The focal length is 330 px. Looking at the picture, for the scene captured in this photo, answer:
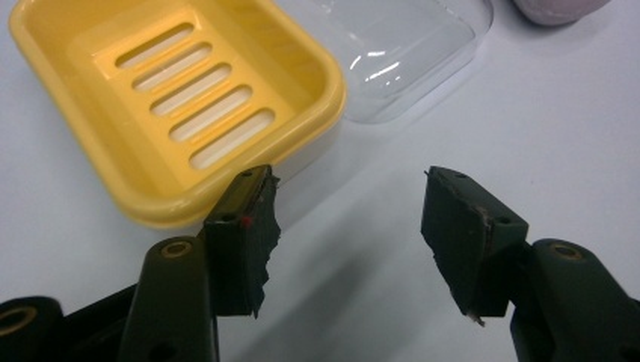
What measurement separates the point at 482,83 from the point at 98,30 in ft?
0.630

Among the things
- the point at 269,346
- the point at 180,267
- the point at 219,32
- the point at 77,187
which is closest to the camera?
the point at 180,267

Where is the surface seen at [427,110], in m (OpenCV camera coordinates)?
(0.053, -0.035, 0.161)

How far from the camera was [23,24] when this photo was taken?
13.3cm

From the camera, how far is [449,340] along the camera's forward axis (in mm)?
121

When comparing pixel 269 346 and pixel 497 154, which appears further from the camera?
pixel 497 154

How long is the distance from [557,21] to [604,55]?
0.033m

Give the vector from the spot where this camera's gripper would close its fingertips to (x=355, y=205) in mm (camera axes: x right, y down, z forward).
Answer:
(6, 3, 28)

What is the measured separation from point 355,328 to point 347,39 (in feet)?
0.469

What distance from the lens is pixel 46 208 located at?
0.460 feet

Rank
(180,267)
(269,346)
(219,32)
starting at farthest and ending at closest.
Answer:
1. (219,32)
2. (269,346)
3. (180,267)

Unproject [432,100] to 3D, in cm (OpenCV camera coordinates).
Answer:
(5.6, -4.0, 16.3)

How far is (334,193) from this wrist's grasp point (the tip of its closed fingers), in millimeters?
30

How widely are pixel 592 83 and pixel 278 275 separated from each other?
0.184 metres

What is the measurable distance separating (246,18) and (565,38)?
172mm

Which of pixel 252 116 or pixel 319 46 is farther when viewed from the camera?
pixel 252 116

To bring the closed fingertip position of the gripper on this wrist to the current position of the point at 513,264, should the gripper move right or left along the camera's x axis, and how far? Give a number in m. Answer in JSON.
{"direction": "right", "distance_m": 0.033}

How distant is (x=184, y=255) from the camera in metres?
0.066

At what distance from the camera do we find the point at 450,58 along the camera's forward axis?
173 millimetres

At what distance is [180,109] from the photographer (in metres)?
0.149

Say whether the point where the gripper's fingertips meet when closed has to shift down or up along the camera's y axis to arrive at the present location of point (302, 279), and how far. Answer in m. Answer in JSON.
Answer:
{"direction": "down", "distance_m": 0.032}

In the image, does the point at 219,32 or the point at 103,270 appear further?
the point at 219,32

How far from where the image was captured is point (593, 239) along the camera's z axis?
0.448ft

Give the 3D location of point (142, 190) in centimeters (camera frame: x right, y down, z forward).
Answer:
(-6.0, 0.3, 11.0)

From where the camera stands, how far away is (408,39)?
178 millimetres

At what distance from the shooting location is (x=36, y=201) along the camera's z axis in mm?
142

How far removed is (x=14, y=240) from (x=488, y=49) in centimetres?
24.2
